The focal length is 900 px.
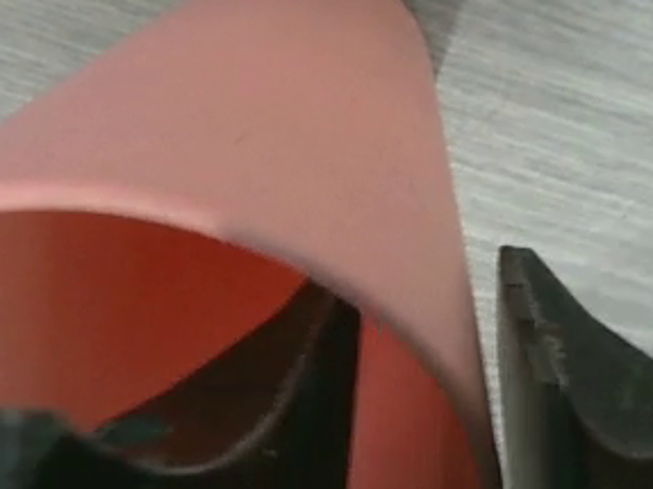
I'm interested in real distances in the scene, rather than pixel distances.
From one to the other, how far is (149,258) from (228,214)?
0.336 ft

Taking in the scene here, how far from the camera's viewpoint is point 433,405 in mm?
132

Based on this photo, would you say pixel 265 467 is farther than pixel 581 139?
No

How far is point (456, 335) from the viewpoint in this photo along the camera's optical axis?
9.9cm

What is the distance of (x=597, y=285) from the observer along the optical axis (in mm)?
236

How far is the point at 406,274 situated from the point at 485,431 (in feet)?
0.062

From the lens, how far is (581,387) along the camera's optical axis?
0.082 metres

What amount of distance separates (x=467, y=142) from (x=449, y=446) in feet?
0.364

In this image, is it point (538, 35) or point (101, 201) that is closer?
point (101, 201)

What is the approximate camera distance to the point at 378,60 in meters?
0.149

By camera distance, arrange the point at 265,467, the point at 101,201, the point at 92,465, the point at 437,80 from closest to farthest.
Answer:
the point at 92,465 → the point at 265,467 → the point at 101,201 → the point at 437,80

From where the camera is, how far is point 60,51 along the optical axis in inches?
8.63

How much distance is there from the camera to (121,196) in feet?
0.284

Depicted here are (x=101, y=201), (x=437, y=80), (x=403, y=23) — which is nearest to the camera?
(x=101, y=201)

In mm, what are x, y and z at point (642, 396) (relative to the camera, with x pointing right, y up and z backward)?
(28, -14, -79)

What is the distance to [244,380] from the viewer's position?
0.090 meters

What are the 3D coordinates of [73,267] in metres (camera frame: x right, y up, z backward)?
(-0.044, -0.004, -0.168)

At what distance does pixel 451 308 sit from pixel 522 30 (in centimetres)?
11.5

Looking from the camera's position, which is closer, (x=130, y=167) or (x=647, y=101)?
(x=130, y=167)

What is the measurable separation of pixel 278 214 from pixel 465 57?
127 mm

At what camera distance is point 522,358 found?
0.320 ft

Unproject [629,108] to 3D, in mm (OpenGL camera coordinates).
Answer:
(72, 32, -205)
